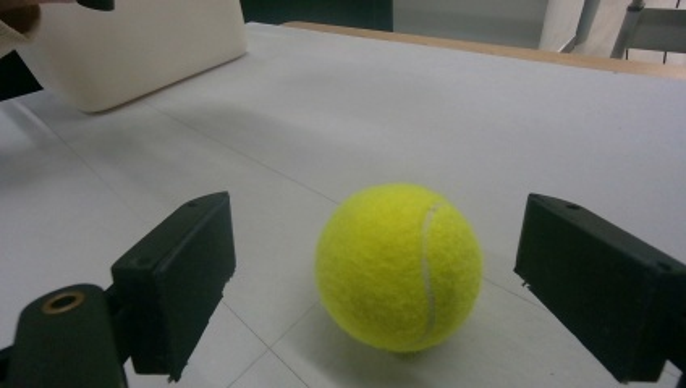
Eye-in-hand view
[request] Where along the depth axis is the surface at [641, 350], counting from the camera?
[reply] 6 cm
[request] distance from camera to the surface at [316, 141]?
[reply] 30 cm
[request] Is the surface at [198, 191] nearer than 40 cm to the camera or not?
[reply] yep
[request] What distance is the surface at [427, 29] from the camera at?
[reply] 178 cm
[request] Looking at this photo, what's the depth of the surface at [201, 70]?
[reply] 46 cm
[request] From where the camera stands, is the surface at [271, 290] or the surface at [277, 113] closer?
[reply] the surface at [271, 290]
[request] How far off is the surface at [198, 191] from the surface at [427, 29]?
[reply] 182 cm
